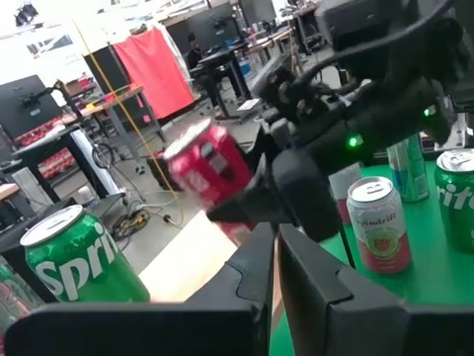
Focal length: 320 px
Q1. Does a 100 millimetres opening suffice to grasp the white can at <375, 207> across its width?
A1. yes

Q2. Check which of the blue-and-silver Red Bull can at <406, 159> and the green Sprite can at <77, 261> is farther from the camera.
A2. the blue-and-silver Red Bull can

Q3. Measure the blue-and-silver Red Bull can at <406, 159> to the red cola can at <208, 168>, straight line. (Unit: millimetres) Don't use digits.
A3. three hundred seventy-eight millimetres

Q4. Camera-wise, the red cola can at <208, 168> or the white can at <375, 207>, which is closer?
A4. the red cola can

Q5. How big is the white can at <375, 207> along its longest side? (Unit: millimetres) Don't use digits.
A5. one hundred thirty millimetres

